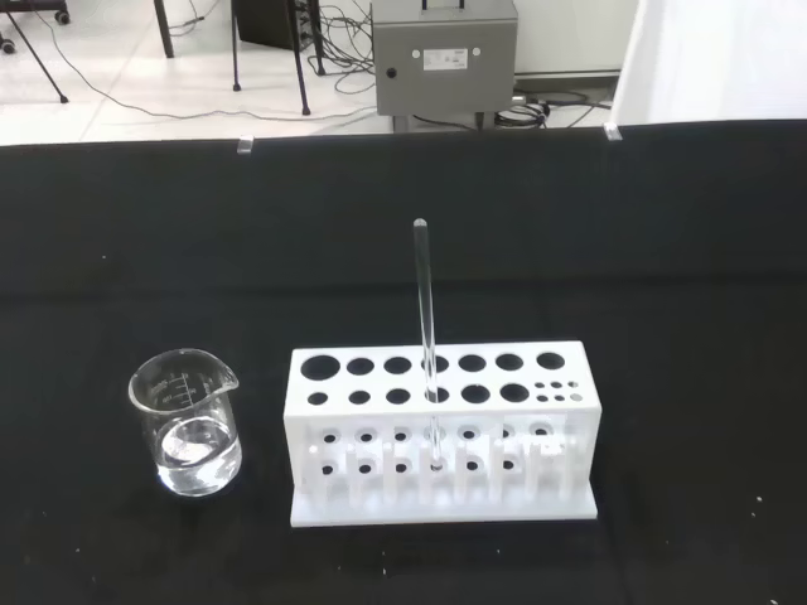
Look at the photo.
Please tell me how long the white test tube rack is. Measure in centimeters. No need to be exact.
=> close to 23 centimeters
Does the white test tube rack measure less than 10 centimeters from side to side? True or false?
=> false
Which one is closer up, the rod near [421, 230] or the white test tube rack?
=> the rod
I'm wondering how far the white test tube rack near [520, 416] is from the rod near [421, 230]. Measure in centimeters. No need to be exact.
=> Best guess: 18 centimeters.
